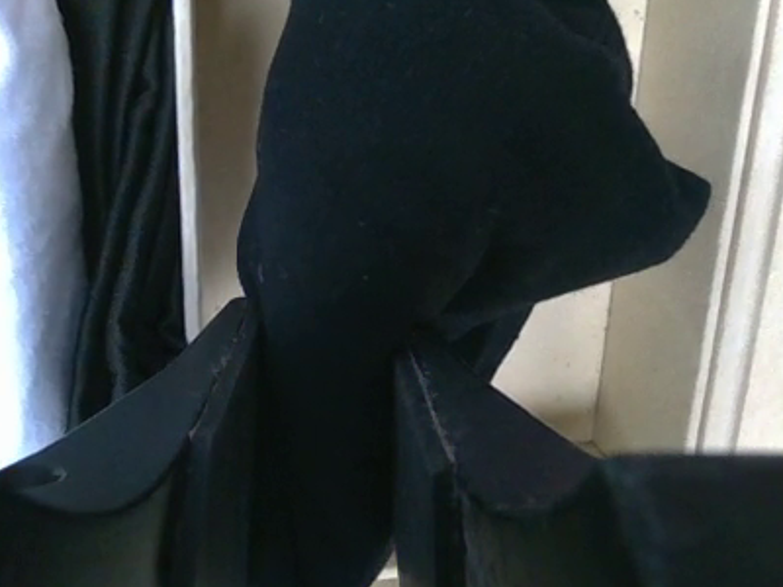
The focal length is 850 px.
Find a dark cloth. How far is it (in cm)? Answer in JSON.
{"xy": [470, 188], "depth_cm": 11.3}
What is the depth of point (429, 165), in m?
0.112
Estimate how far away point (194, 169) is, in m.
0.160
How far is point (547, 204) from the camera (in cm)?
11.7
